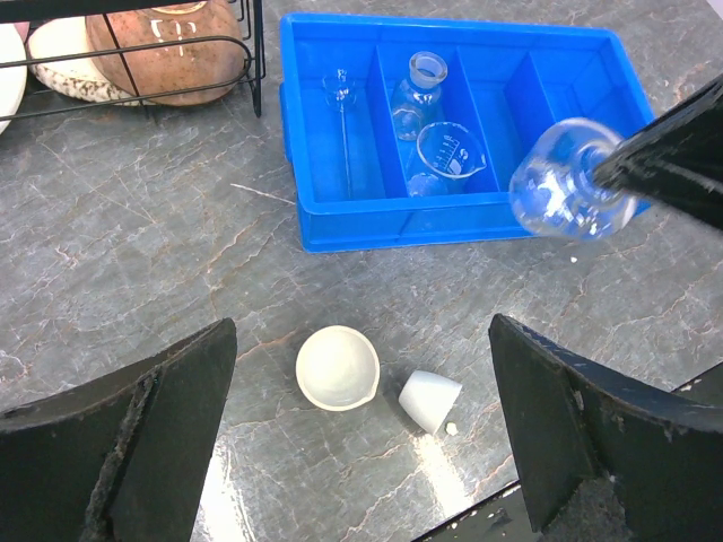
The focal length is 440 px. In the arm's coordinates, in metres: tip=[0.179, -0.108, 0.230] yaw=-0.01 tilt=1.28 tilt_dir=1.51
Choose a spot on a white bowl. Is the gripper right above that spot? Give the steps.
White bowl: pixel (337, 361)
Going straight down, the gripper lands at: (318, 398)
Error right in the picture ≈ 0.014 m
Error up in the picture ≈ 0.029 m
Picture right, in the arm's axes = (cos(yaw), sin(yaw)) = (cos(-0.01), sin(-0.01)) = (1.000, -0.010)
Picture up, in the arm's axes = (-sin(yaw), cos(yaw)) = (0.010, 1.000)
Move = error right × picture right + error up × picture up = 0.014 × (1.000, -0.010) + 0.029 × (0.010, 1.000) = (0.014, 0.029) m
Goal = tip + move = (0.179, -0.108) + (0.014, 0.029) = (0.193, -0.079) m
Length of the move = √(0.014² + 0.029²) = 0.032 m
Lined up (within 0.02 m)? 0.032 ≥ 0.02, so no
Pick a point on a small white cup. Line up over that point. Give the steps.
Small white cup: pixel (427, 395)
Going straight down, the gripper lands at: (318, 398)
Error right in the picture ≈ 0.080 m
Error up in the picture ≈ 0.002 m
Picture right, in the arm's axes = (cos(yaw), sin(yaw)) = (cos(-0.01), sin(-0.01)) = (1.000, -0.010)
Picture up, in the arm's axes = (-sin(yaw), cos(yaw)) = (0.010, 1.000)
Move = error right × picture right + error up × picture up = 0.080 × (1.000, -0.010) + 0.002 × (0.010, 1.000) = (0.080, 0.001) m
Goal = tip + move = (0.179, -0.108) + (0.080, 0.001) = (0.259, -0.107) m
Length of the move = √(0.080² + 0.001²) = 0.080 m
Already lined up (within 0.02 m)? 0.080 ≥ 0.02, so no
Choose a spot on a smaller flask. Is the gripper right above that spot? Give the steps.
Smaller flask: pixel (418, 93)
Going straight down, the gripper lands at: (318, 398)
Error right in the picture ≈ 0.075 m
Error up in the picture ≈ 0.265 m
Picture right, in the arm's axes = (cos(yaw), sin(yaw)) = (cos(-0.01), sin(-0.01)) = (1.000, -0.010)
Picture up, in the arm's axes = (-sin(yaw), cos(yaw)) = (0.010, 1.000)
Move = error right × picture right + error up × picture up = 0.075 × (1.000, -0.010) + 0.265 × (0.010, 1.000) = (0.078, 0.264) m
Goal = tip + move = (0.179, -0.108) + (0.078, 0.264) = (0.257, 0.156) m
Length of the move = √(0.078² + 0.264²) = 0.275 m
Lined up (within 0.02 m)? 0.275 ≥ 0.02, so no
